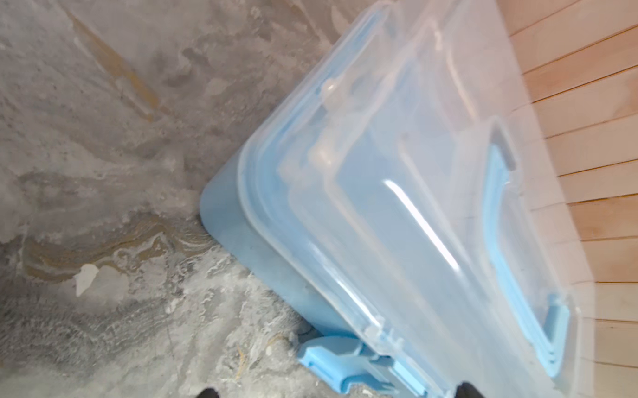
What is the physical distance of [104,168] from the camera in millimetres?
154

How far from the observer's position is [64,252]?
0.457ft

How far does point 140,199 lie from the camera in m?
0.161

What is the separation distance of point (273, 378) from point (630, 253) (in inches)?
24.92

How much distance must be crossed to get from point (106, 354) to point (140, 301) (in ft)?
0.079

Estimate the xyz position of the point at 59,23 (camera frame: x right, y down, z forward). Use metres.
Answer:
(-0.116, -0.073, 0.154)

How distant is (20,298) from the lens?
0.128 meters

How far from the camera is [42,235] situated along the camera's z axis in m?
0.136

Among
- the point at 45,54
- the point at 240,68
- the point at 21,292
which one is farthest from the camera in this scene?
the point at 240,68

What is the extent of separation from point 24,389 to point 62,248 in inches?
2.07

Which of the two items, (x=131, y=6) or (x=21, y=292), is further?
(x=131, y=6)

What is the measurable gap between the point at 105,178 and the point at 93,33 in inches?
2.59

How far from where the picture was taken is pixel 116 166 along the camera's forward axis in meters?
0.157

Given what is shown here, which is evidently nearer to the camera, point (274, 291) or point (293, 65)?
point (274, 291)

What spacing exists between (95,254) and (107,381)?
0.053m

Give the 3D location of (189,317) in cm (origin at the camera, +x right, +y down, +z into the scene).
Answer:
(-6.8, 5.9, 16.4)

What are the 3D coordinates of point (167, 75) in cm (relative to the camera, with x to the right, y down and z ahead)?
(-8.1, -6.2, 18.0)

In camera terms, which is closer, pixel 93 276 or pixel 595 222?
pixel 93 276

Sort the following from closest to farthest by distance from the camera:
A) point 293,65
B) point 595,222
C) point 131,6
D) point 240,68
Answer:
1. point 131,6
2. point 240,68
3. point 293,65
4. point 595,222

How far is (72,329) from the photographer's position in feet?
0.445

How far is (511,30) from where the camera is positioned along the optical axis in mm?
603

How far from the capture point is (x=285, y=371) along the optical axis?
19.2 centimetres

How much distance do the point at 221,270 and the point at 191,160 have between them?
0.197 ft
